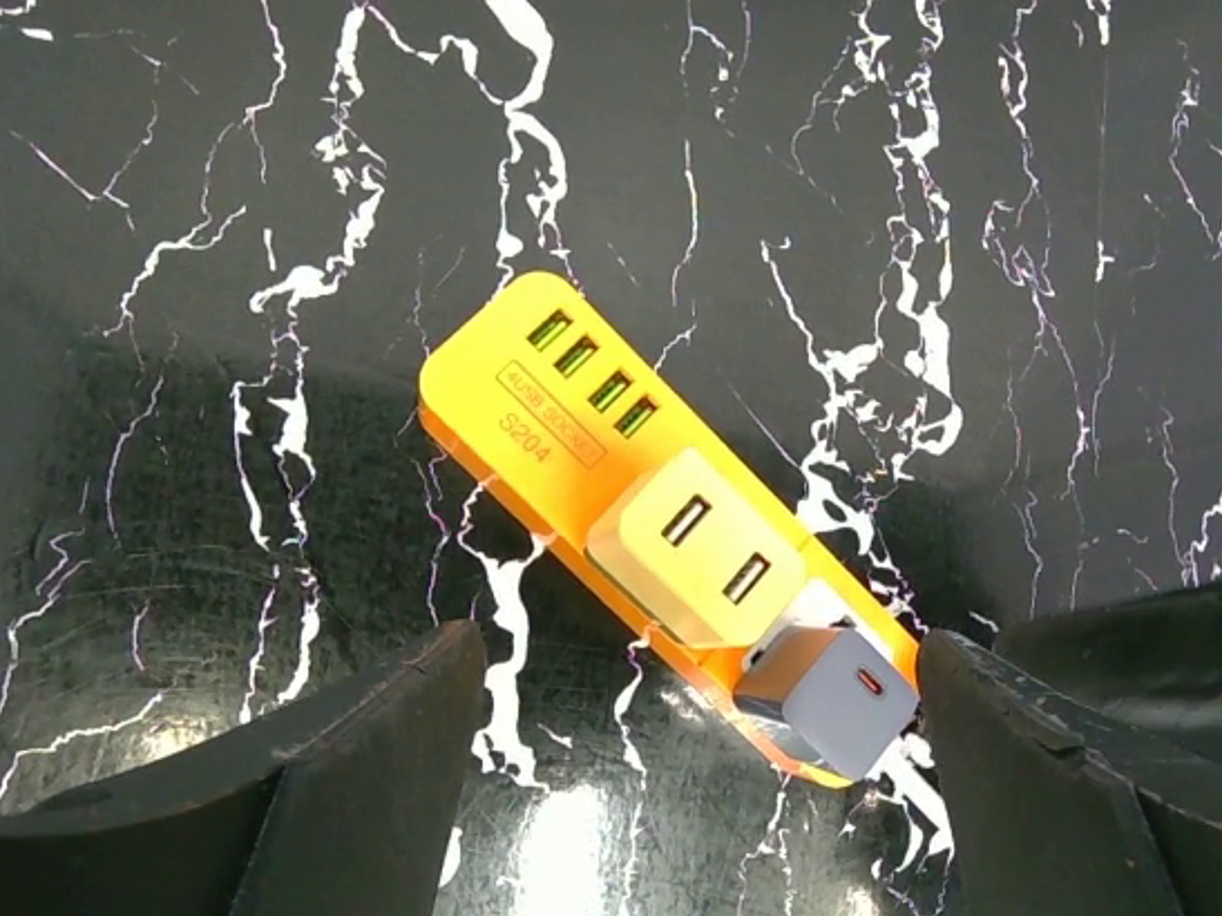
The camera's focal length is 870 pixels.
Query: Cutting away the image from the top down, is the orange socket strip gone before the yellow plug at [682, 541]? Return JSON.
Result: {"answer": "yes"}
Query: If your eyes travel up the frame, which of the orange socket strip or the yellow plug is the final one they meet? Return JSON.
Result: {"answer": "the orange socket strip"}
